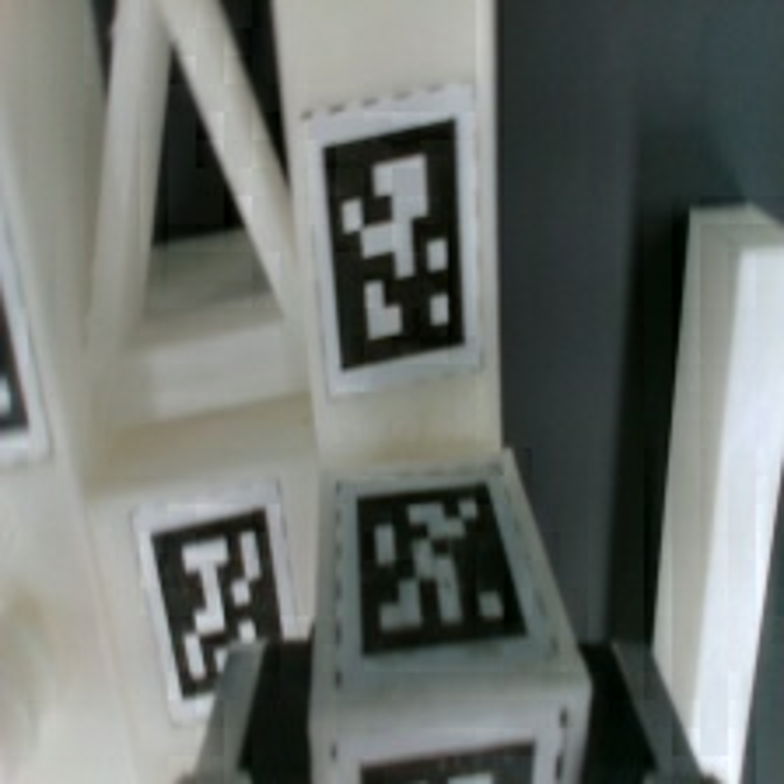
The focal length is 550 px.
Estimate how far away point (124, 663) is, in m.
0.143
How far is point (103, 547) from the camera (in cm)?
13.6
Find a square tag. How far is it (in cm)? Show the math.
Position in the image: (393, 180)
Opposite edges: (317, 246), (474, 232)
Size in the image = √((474 − 317)² + (246 − 232)²) = 158 px
Actual size ≈ 3.3 cm
Depth = focal length × actual size / size in the image = 550 × 3.3 / 158 = 11.5 cm
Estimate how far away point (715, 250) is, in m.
0.171
